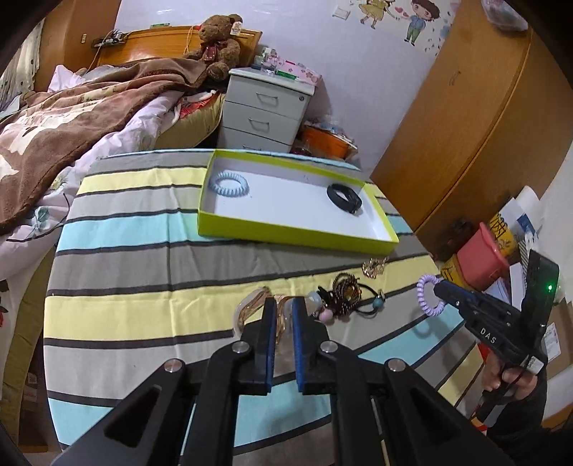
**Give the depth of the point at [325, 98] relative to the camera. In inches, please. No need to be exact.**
46 in

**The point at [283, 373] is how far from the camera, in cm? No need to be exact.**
17 cm

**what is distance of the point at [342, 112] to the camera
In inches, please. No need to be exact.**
48 in

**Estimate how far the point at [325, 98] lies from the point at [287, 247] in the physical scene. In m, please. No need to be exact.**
1.34 m

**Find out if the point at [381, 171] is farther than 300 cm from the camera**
no

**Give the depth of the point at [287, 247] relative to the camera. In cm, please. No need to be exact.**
27 cm

